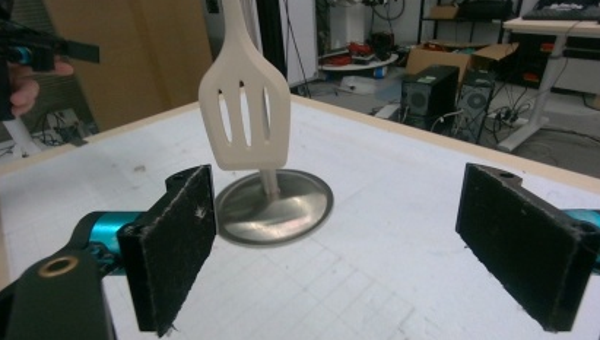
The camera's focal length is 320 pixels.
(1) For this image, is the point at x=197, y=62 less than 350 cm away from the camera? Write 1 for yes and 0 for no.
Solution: 1
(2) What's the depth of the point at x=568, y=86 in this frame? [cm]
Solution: 156.1 cm
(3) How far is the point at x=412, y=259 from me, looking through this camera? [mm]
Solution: 295 mm
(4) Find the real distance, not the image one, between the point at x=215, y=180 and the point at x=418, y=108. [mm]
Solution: 1518 mm
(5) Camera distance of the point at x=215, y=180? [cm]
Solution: 44.2 cm
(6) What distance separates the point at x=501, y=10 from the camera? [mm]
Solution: 2543 mm
